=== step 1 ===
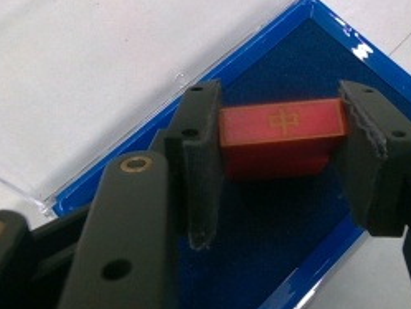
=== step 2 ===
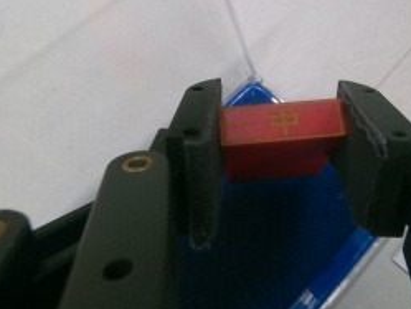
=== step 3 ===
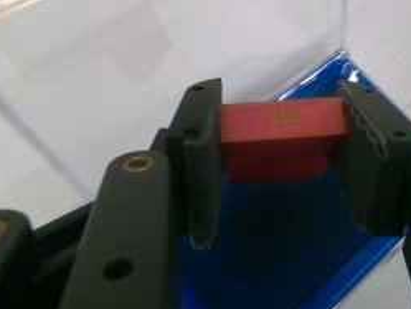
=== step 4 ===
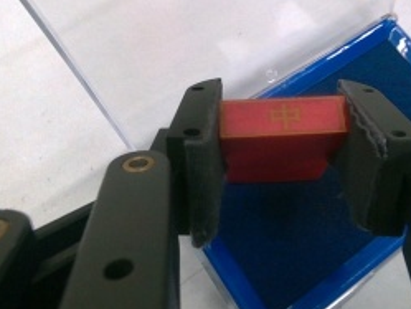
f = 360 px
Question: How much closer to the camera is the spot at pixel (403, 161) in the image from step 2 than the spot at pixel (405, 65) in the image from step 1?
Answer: 7.3cm.

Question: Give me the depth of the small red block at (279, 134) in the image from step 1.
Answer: ~9.8cm.

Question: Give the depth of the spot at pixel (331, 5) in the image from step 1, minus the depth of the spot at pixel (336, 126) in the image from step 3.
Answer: 6.5cm.

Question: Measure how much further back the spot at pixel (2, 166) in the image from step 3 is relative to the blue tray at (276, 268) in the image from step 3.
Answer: ~3.6cm.

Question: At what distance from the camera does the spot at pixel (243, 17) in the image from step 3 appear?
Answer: ~20.2cm.

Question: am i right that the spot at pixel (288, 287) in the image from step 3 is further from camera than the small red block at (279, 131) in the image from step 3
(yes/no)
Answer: Yes.

